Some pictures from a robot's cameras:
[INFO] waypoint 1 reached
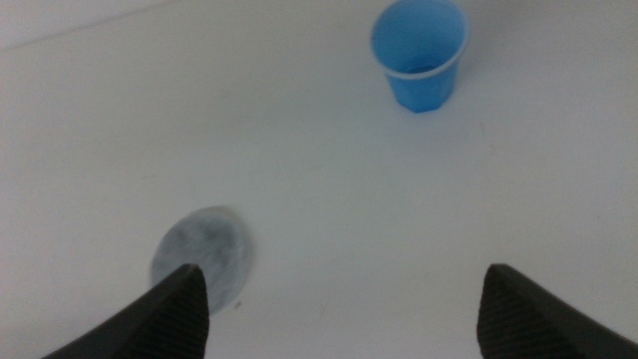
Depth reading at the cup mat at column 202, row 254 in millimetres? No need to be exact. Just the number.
391

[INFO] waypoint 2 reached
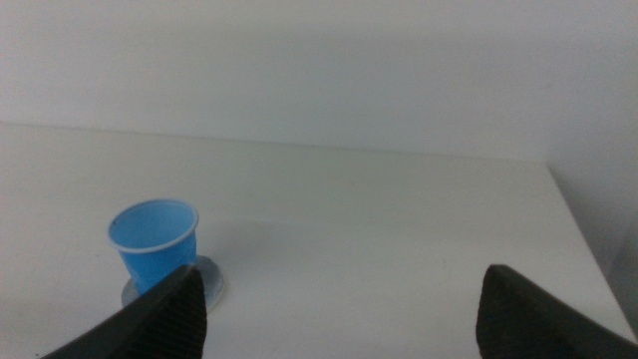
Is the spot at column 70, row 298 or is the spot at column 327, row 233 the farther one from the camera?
spot at column 327, row 233

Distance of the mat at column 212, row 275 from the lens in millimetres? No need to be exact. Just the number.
424

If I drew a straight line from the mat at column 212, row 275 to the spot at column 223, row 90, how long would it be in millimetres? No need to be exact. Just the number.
303

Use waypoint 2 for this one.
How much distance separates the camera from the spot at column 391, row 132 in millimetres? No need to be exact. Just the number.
642

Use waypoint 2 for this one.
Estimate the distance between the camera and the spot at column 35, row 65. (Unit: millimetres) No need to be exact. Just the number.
652

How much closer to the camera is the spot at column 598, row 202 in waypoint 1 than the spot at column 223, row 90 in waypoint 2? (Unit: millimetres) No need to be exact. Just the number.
302

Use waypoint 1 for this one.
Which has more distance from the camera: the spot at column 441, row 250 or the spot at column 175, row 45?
spot at column 175, row 45

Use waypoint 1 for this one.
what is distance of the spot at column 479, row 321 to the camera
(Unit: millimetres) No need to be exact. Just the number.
119

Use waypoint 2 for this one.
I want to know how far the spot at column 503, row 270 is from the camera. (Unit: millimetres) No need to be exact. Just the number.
111

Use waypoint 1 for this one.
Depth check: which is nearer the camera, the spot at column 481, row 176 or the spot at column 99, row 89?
spot at column 481, row 176

